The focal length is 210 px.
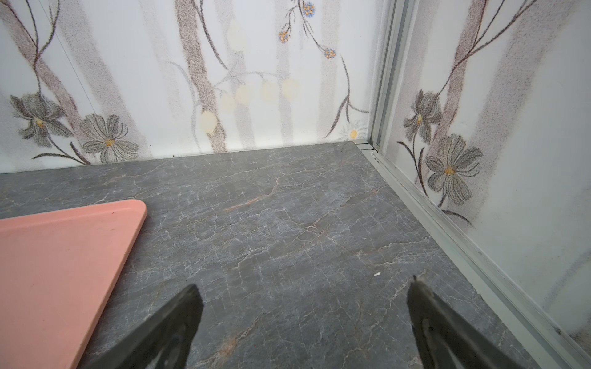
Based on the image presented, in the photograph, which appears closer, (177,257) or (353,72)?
(177,257)

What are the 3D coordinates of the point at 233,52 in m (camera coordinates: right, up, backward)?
(-0.137, 0.230, -0.407)

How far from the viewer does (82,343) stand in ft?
0.564

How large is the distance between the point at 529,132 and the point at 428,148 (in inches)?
5.96

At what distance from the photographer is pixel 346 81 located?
0.474 metres

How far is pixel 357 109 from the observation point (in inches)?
20.06

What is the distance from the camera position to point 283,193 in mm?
339

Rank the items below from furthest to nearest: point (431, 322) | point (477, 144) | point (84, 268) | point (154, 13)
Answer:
1. point (154, 13)
2. point (477, 144)
3. point (84, 268)
4. point (431, 322)

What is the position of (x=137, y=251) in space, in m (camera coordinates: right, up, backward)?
(-0.200, -0.084, -0.250)

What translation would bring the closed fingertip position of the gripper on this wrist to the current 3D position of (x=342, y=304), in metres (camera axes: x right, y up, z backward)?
(0.039, -0.066, -0.109)

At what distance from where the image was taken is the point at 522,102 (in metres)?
0.236

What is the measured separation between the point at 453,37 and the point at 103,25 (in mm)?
568

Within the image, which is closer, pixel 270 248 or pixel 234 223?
pixel 270 248

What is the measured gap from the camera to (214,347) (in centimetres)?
17.6

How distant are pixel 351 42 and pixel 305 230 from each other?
15.02 inches

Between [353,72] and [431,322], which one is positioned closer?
[431,322]

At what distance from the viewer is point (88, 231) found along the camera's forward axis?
0.271m

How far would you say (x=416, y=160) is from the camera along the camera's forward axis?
1.371ft

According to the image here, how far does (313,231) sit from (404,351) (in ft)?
0.468

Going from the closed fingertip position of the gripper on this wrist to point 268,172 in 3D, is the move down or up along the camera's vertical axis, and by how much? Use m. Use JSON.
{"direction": "up", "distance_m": 0.060}

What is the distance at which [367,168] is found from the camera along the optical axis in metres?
0.396

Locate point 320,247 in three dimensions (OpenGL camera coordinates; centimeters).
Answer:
(2.1, -8.1, -25.6)

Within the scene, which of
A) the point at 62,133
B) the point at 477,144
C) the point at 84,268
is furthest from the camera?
the point at 62,133

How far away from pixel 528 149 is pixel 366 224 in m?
0.197

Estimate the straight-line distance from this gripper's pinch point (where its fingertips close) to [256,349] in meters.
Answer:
0.124

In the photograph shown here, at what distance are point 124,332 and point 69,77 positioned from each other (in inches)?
17.49

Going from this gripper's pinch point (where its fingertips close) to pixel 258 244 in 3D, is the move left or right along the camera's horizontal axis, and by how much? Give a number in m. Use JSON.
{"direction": "left", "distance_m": 0.055}
